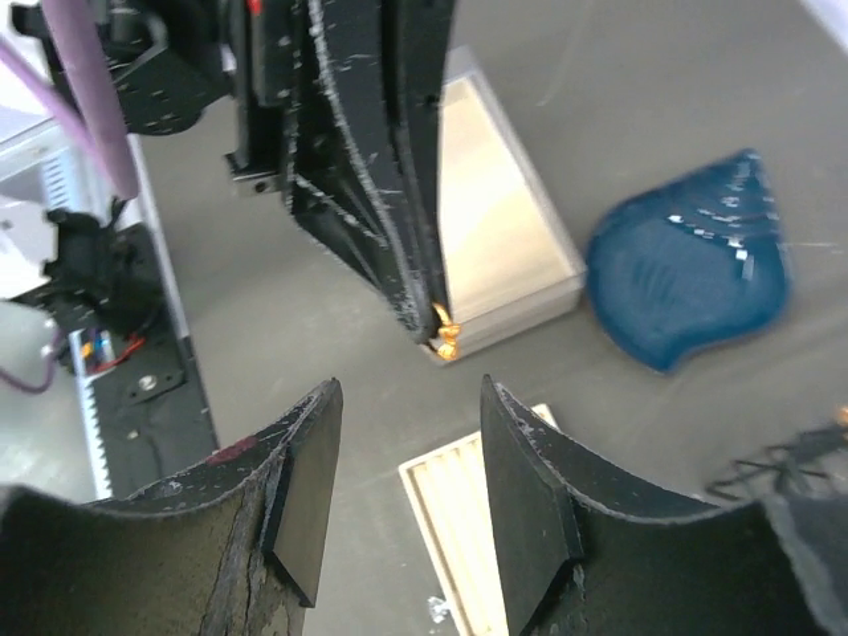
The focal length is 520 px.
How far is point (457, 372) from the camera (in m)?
0.474
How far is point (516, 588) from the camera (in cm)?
9.6
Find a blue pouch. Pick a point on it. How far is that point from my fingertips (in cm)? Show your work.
Where the fingertips would meet: at (410, 393), depth ≈ 14.9 cm
Blue pouch: at (690, 259), depth ≈ 45.1 cm
Ahead = object depth − fingertip depth = 45.1 − 14.9 = 30.2 cm
Right of the fingertips ≈ 23.7 cm
Down from the fingertips ≈ -7.6 cm
Total distance = √(ahead² + right² + down²) = √(30.2² + 23.7² + (-7.6)²) = 39.1 cm
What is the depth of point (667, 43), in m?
0.527
